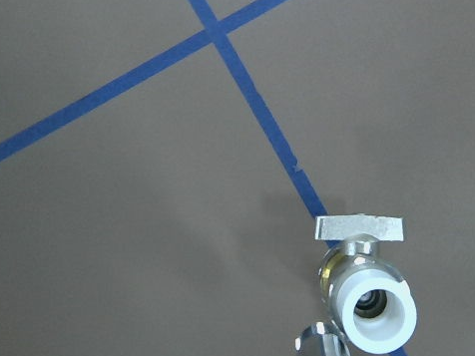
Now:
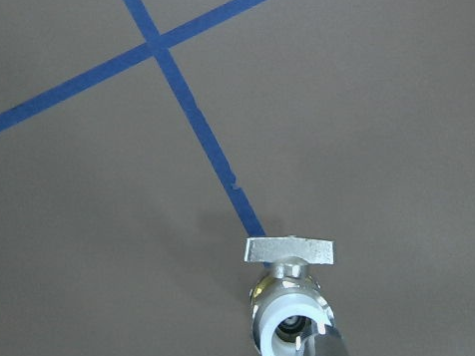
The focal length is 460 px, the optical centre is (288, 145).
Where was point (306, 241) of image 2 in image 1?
[376, 218]
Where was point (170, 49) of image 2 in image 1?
[228, 34]
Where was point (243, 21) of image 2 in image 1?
[299, 3]
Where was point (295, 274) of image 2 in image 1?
[367, 251]
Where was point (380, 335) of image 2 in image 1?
[447, 313]
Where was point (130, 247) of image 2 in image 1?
[197, 230]
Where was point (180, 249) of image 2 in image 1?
[245, 231]
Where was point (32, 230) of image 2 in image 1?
[104, 216]
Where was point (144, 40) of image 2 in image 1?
[203, 27]
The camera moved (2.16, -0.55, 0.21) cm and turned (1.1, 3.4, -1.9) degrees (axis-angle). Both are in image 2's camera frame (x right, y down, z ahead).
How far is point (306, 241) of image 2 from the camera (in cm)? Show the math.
Match in image 1: (376, 218)
Lens distortion: small
With the camera's turn undone = (376, 218) rotated by (-1.1, -3.4, 1.9) degrees = (346, 229)
Parallax in x = 346 - 306 = 40 px
Pixels from centre = 346 - 288 = 58 px
Depth = (focal length * move right - pixels from centre * move ahead) / parallax = (460 * 2.16 - 58 * 0.21) / 40 = (993.6 - 12.18) / 40 = 981.42 / 40 = 24.5 cm
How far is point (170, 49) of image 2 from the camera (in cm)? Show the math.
Match in image 1: (228, 34)
Lens distortion: small
With the camera's turn undone = (228, 34) rotated by (-1.1, -3.4, 1.9) degrees = (204, 40)
Parallax in x = 204 - 170 = 34 px
Pixels from centre = 204 - 288 = -84 px
Depth = (focal length * move right - pixels from centre * move ahead) / parallax = (460 * 2.16 - (-84) * 0.21) / 34 = (993.6 - (-17.64)) / 34 = 1011.24 / 34 = 29.7 cm
